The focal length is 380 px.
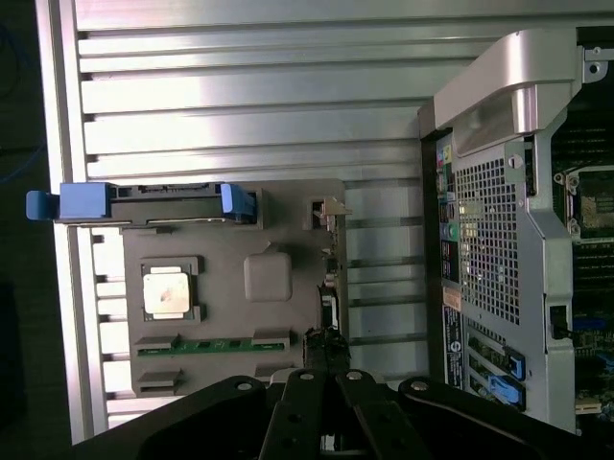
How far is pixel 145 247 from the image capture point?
1.204 feet

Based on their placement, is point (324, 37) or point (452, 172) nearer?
point (452, 172)

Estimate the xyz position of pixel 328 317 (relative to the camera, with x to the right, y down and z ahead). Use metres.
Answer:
(0.018, 0.066, 0.299)

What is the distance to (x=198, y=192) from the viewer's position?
0.222m

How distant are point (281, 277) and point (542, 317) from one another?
0.511 feet

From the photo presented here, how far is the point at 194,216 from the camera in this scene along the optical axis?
220 millimetres

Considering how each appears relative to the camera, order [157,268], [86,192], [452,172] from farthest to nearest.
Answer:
[157,268] > [452,172] > [86,192]

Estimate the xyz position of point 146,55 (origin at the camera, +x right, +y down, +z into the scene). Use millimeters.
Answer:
(-158, -178, 370)

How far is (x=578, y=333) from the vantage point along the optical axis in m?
0.372

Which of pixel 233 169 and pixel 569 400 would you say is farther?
pixel 233 169

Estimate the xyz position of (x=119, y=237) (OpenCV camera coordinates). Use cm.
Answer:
(-18.6, 0.3, 37.4)

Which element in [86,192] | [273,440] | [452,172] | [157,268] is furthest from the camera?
[157,268]

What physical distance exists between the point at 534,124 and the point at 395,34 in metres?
0.211

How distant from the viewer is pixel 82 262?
373mm

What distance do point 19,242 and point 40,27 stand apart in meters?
1.147

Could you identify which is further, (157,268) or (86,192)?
(157,268)

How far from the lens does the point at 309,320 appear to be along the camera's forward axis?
0.377 m

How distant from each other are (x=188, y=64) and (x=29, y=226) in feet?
3.944

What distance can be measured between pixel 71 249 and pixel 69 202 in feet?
0.624

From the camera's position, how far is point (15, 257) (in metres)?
1.252

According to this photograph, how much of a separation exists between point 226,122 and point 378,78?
0.515 feet

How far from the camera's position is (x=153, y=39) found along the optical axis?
0.370 m

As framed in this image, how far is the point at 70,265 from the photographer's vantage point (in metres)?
0.372
